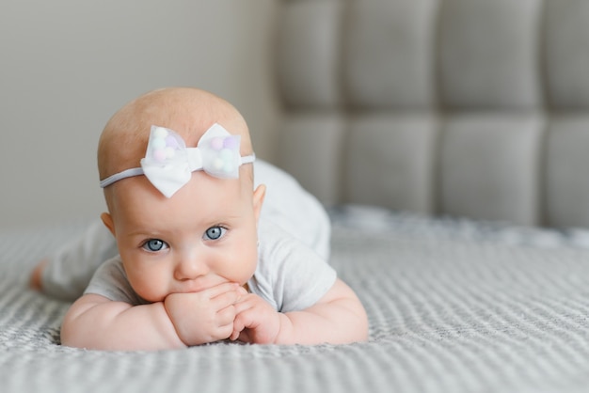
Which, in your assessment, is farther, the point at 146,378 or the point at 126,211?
the point at 126,211

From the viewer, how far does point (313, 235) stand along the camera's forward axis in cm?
141

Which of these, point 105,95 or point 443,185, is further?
point 105,95

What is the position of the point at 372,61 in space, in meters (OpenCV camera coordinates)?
(0.23, -0.39, 2.25)

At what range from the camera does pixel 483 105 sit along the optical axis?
2016 millimetres

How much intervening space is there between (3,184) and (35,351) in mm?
1742

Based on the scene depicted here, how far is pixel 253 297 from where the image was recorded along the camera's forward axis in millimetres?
905

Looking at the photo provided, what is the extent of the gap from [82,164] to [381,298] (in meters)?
1.55

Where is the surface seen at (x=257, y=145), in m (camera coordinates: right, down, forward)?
(-0.13, -0.18, 2.77)

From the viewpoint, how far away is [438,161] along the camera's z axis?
210 cm

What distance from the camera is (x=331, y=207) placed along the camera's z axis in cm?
221

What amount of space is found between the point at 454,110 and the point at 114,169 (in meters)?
1.39

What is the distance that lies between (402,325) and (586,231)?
876 mm

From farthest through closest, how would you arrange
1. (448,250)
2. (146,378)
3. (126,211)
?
(448,250)
(126,211)
(146,378)

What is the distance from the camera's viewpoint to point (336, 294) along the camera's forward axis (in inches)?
39.9

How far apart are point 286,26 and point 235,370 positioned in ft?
6.40

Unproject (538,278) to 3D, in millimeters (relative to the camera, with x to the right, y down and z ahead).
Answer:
(421, 142, 1326)

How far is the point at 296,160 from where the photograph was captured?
2473 mm

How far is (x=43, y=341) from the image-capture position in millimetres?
938

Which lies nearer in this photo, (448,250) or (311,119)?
(448,250)

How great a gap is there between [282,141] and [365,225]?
0.59 meters

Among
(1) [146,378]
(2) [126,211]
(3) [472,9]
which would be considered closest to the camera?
(1) [146,378]

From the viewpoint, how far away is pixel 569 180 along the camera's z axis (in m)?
1.83
